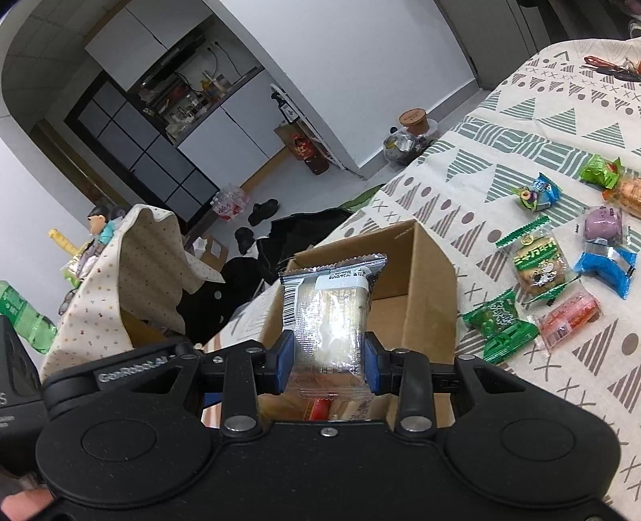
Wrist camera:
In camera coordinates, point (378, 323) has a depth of 31.8 cm.
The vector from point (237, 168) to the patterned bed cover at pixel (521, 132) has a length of 234.8 cm.
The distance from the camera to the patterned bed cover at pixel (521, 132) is 34.0 cm.
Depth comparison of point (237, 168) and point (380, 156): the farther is point (237, 168).
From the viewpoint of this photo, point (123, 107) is 215.0 cm away.
